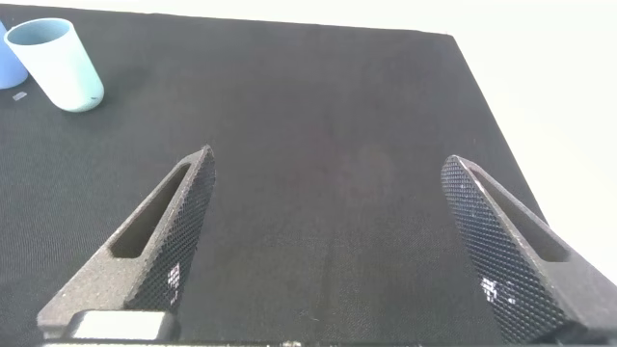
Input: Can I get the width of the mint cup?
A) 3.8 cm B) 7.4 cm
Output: B)
